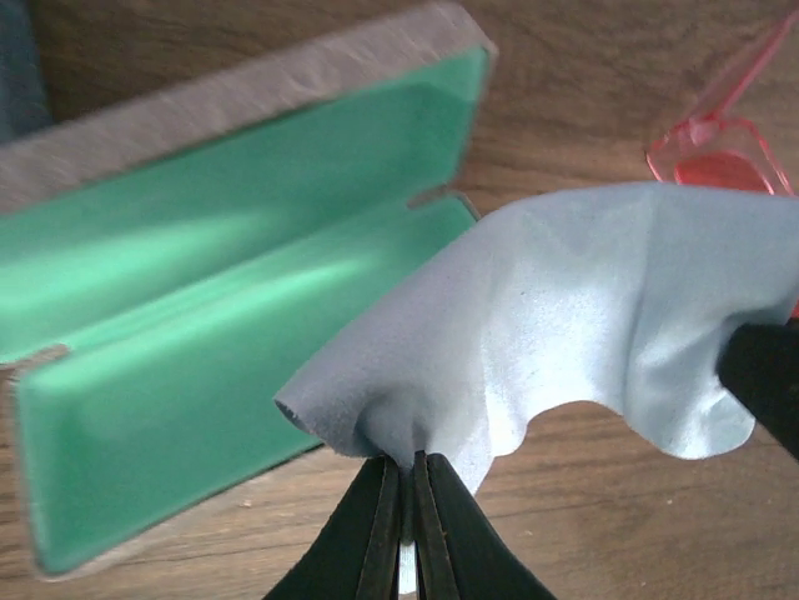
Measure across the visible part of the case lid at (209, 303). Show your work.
True size ~ 16.6 cm
Edges: (11, 370), (473, 215)
Size in pixels = sqrt((473 - 11)**2 + (370 - 215)**2) = 487 px
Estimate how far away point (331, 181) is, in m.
0.16
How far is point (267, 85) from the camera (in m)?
0.11
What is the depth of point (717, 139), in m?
0.22
